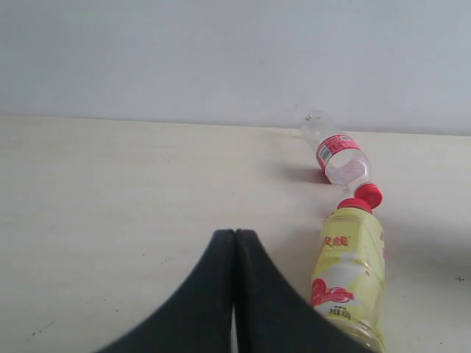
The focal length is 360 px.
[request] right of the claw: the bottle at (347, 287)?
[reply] Yes.
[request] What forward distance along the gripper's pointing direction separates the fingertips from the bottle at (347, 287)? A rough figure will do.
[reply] 14 cm.
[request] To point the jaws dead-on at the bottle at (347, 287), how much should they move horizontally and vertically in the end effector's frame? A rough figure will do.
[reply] Right by 9 cm, down by 13 cm.
